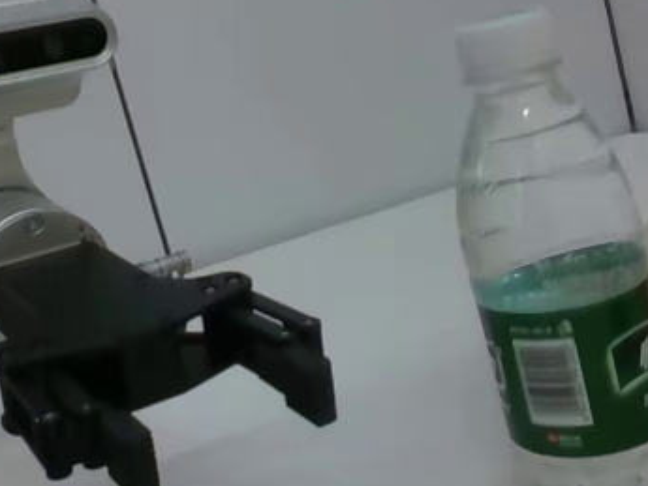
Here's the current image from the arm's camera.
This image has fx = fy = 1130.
The width of the barcode seen at <549, 370> is 20 mm.
The longest measurement of the barcode seen at <549, 370> is around 30 mm.
The barcode seen at <549, 370> appears at a camera distance of 381 mm.
